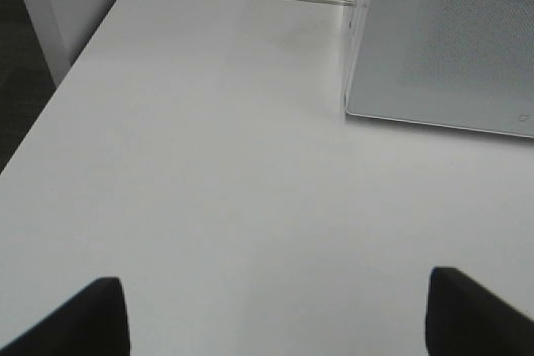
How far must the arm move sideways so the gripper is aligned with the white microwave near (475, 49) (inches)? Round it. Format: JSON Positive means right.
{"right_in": 7}

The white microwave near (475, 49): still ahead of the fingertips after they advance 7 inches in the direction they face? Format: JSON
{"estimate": true}

